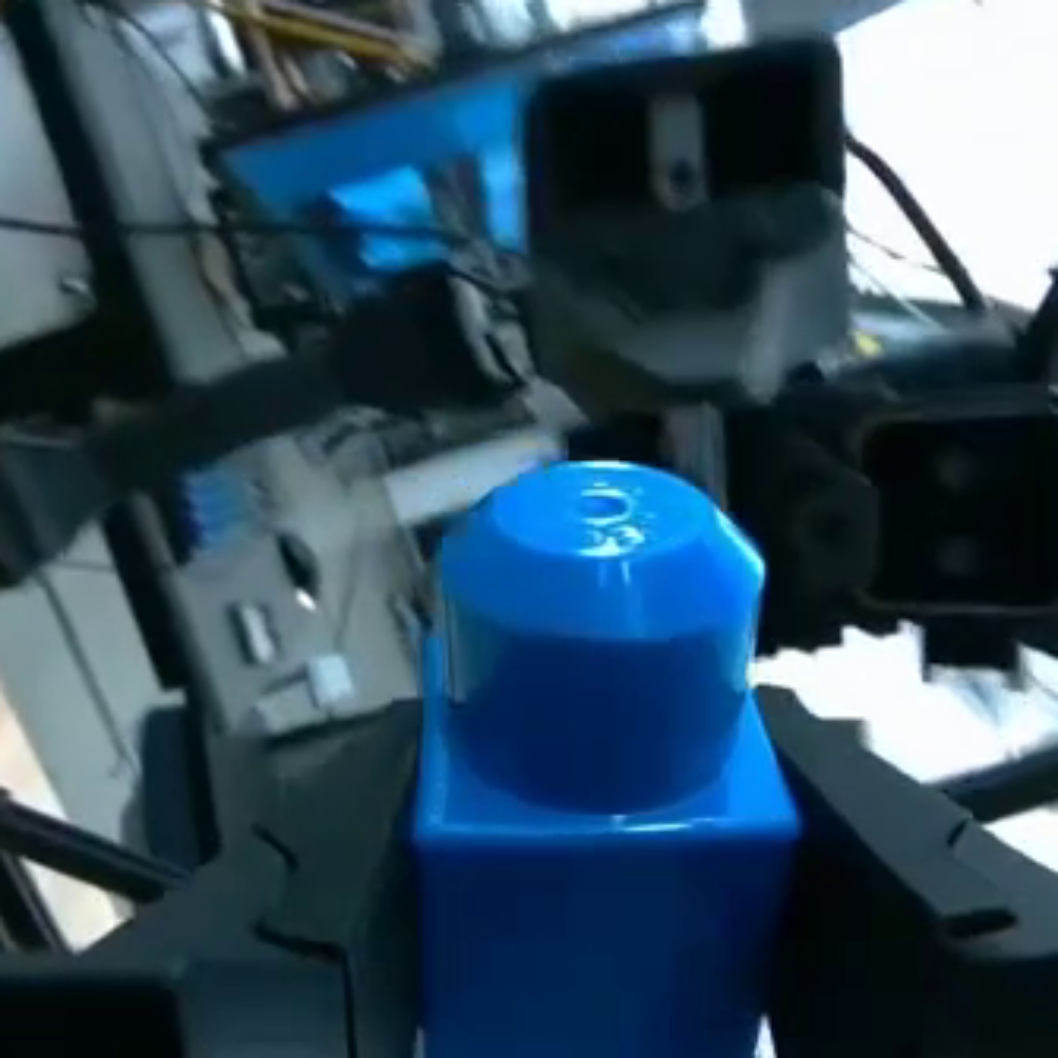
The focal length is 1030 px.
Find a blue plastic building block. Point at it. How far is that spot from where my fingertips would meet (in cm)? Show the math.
Where the fingertips would meet: pixel (571, 738), depth ~ 11.0 cm
Blue plastic building block: pixel (604, 822), depth ~ 7.5 cm
Forward = object depth - fingertip depth = 7.5 - 11.0 = -3.5 cm
Right of the fingertips ~ -0.1 cm
Down from the fingertips ~ 0.0 cm
Straight-line distance = sqrt(forward**2 + right**2 + down**2) = sqrt((-3.5)**2 + (-0.1)**2 + 0.0**2) = 3.5 cm
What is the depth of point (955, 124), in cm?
307.0
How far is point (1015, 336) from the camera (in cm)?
26.6
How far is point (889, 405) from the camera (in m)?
0.22
